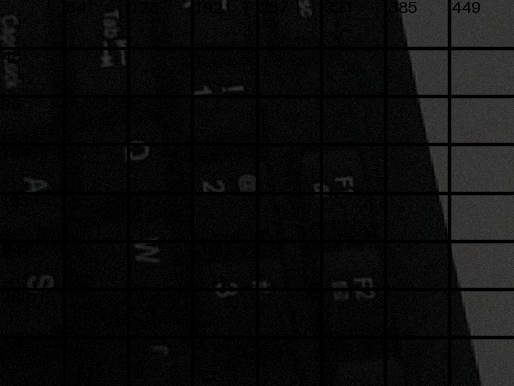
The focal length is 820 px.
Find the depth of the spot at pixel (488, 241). 17.3 centimetres.
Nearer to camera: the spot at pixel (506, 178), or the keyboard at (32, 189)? The keyboard at (32, 189).
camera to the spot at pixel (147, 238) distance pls 14.3 centimetres.
